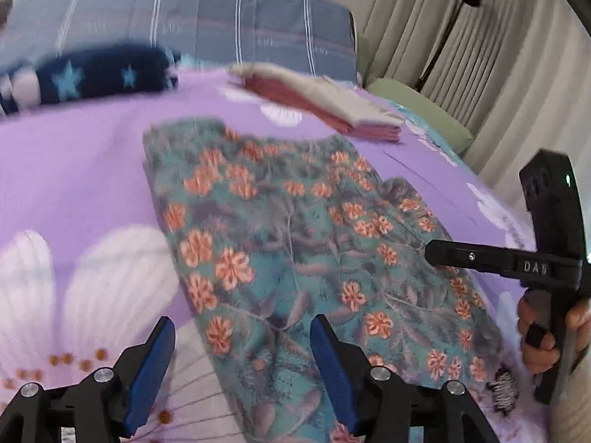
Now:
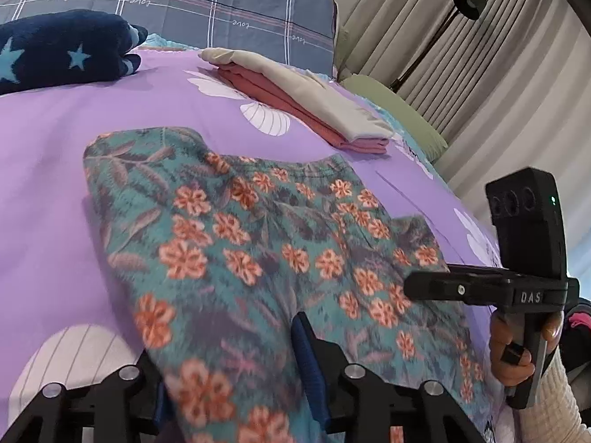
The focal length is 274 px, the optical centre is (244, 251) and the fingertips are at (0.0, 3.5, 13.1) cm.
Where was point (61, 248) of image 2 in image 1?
[127, 188]
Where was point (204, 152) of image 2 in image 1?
[223, 128]
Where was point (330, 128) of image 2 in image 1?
[339, 119]
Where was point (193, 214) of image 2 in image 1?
[211, 164]
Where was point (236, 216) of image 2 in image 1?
[246, 165]
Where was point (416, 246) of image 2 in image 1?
[399, 201]
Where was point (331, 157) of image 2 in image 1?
[333, 136]
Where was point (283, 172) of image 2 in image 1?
[289, 146]
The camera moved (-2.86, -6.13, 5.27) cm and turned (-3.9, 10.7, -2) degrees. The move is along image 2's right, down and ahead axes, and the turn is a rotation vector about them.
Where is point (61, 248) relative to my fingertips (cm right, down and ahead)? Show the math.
Match in image 1: (127, 188)
Lens distortion: too large to triangulate
Depth: about 11.1 cm
Right of the camera: about -8.8 cm
Down from the camera: about -0.1 cm
Offset = (right, down, depth) - fingertips = (-8.8, -0.1, 11.1) - (0.0, 3.5, 13.1) = (-8.8, -3.6, -2.0) cm
If I closed now, would that point be between the fingertips? no
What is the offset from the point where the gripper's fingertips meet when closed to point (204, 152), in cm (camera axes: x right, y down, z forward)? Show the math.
Match in image 1: (223, 128)
Lens distortion: too large to triangulate
Depth: about 15.0 cm
Right of the camera: about -2.3 cm
Down from the camera: about -5.7 cm
Offset = (right, down, depth) - fingertips = (-2.3, -5.7, 15.0) - (0.0, 3.5, 13.1) = (-2.3, -9.2, 1.9) cm
If I closed now, would that point be between the fingertips? no
